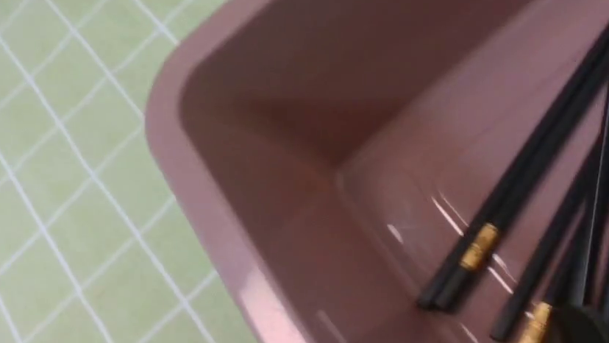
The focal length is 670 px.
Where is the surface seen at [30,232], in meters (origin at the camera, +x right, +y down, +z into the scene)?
(-0.159, 0.036, 0.410)

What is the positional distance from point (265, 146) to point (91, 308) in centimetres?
14.6

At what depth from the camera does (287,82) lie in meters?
0.276

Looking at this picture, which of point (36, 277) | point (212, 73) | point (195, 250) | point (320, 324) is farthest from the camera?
point (36, 277)

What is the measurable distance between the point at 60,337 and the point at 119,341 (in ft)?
0.130

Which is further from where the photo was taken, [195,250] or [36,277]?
[36,277]

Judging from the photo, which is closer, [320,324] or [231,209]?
[320,324]

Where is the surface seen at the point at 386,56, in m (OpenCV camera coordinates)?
(0.035, -0.049, 0.286)

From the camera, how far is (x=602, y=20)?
0.281 metres

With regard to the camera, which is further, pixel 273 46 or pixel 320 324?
pixel 273 46

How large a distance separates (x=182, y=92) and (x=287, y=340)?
103mm

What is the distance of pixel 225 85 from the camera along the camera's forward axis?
0.265 metres

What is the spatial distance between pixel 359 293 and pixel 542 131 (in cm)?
10.3

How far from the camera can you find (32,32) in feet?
1.585

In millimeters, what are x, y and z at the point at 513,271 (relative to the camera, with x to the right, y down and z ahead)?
(85, 40, 263)

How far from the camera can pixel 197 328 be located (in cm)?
33.2

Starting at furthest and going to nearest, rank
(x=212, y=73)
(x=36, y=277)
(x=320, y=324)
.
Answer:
1. (x=36, y=277)
2. (x=212, y=73)
3. (x=320, y=324)

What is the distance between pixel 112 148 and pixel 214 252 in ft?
0.642

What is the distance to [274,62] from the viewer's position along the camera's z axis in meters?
0.265

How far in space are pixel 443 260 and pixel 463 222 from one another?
0.75 inches

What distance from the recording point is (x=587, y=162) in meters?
0.262

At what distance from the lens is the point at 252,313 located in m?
0.216

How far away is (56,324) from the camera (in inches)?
14.72
